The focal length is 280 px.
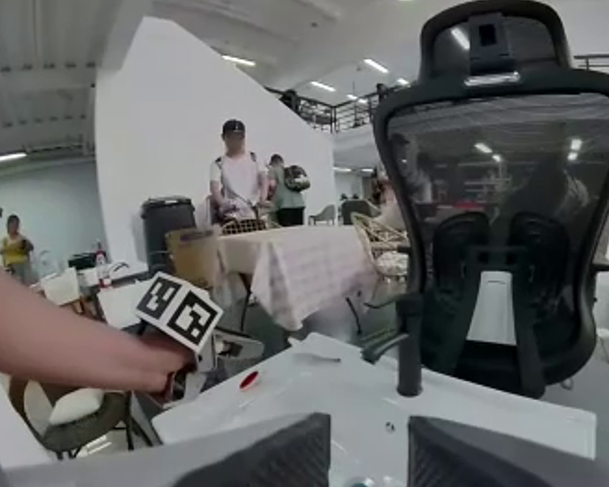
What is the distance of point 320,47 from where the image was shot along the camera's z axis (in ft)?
21.120

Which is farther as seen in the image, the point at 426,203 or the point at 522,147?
the point at 426,203

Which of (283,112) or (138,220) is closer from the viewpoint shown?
(138,220)

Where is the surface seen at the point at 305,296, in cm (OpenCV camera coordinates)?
(0.1, 24.5, 129.8)

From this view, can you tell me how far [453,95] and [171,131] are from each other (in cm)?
357.8

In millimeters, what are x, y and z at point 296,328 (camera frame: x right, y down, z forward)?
(-45, 379, 1240)

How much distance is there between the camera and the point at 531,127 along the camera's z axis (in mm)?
392

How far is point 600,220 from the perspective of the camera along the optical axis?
0.354m

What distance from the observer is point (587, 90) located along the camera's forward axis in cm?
30.3

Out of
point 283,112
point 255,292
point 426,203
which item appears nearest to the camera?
point 426,203

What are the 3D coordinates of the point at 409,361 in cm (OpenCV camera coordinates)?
(16.1, 18.6, 39.4)

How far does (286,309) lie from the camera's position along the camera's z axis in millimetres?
1249

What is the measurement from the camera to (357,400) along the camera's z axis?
427mm

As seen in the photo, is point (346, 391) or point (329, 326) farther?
point (329, 326)

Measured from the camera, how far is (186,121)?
3461 millimetres

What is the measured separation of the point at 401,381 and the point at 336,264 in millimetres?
1042

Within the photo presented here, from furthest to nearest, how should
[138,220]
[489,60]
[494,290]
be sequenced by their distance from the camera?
[138,220], [494,290], [489,60]

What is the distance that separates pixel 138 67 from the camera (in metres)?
2.888

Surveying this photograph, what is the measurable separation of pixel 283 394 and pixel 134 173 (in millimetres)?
3239

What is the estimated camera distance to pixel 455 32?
43.8cm

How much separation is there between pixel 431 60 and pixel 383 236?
1314mm

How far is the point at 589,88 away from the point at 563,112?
0.215 feet

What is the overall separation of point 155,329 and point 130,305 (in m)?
1.074
